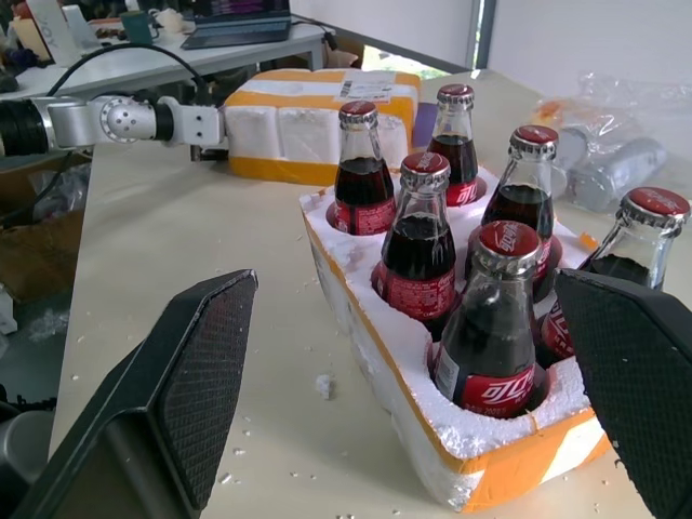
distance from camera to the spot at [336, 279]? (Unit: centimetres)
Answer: 32.4 centimetres
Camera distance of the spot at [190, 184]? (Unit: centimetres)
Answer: 61.4 centimetres
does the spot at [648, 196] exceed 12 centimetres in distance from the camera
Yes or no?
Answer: yes
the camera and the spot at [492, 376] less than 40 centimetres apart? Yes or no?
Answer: yes
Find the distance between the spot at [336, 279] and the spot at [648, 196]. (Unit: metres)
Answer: 0.199 metres
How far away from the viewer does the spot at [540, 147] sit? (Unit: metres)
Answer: 0.255 metres
